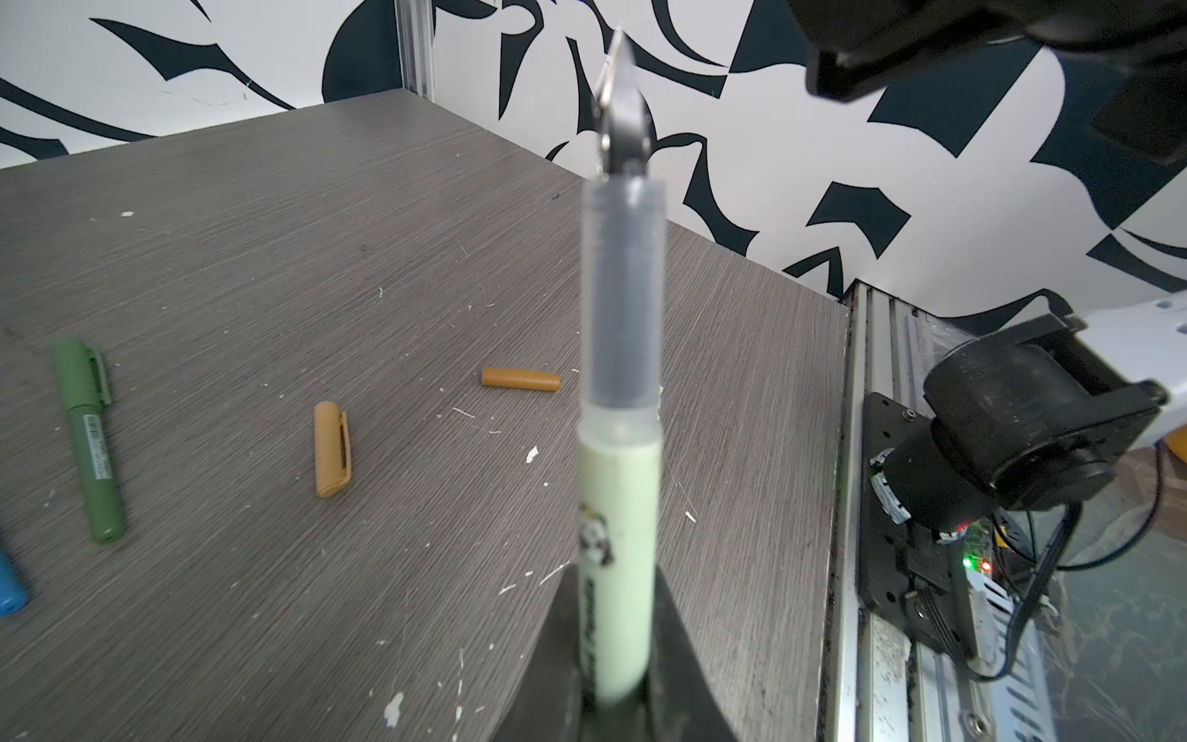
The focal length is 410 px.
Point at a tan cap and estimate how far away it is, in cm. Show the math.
Pixel: (330, 449)
Opposite edges: (331, 401), (334, 495)
Apparent span = √((334 − 331)² + (495 − 401)²) = 94 px
Physical span ≈ 5.8 cm
Distance = focal length × physical span ÷ apparent span = 410 × 5.8 ÷ 94 = 25.3 cm
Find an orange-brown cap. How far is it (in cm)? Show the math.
Pixel: (522, 378)
Opposite edges: (481, 376), (560, 382)
Apparent span = √((560 − 481)² + (382 − 376)²) = 79 px
Physical span ≈ 5.9 cm
Distance = focal length × physical span ÷ apparent span = 410 × 5.9 ÷ 79 = 30.6 cm
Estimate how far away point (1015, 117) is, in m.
0.410
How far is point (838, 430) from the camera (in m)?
0.369
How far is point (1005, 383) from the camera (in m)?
0.232
